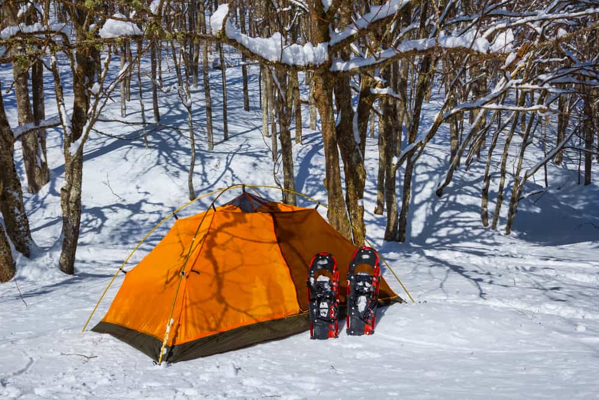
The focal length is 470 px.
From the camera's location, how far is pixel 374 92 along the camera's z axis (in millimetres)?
7262

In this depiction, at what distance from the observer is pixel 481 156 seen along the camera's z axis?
19.0 meters

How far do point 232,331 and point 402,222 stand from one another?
7.96m

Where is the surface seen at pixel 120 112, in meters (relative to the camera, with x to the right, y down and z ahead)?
(-7.90, -3.86, 20.62)

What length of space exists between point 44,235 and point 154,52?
11145mm

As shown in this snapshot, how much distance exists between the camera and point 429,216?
14352mm

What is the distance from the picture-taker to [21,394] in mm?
3447

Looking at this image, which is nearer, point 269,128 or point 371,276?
point 371,276

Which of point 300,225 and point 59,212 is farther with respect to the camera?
point 59,212

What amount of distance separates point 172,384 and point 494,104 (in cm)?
591

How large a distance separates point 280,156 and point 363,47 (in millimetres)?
8009

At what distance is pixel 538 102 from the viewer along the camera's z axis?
11.5 metres

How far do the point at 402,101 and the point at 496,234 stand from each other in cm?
808

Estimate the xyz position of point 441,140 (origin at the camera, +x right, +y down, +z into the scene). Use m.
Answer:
(6.06, -2.53, 19.89)

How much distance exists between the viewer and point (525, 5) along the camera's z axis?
34.6ft

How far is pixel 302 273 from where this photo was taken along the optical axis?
17.3 feet

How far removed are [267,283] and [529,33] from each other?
328 inches

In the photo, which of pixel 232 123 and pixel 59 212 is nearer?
pixel 59 212

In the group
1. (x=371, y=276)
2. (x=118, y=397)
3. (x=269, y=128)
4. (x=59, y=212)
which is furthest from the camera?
(x=269, y=128)

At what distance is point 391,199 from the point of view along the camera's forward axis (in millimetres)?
11602

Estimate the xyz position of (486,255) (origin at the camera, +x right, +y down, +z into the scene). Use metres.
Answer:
(3.85, 1.14, 9.63)

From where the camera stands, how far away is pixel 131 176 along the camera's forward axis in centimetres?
1533

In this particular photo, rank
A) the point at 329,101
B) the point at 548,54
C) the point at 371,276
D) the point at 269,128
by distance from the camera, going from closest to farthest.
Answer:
1. the point at 371,276
2. the point at 329,101
3. the point at 548,54
4. the point at 269,128
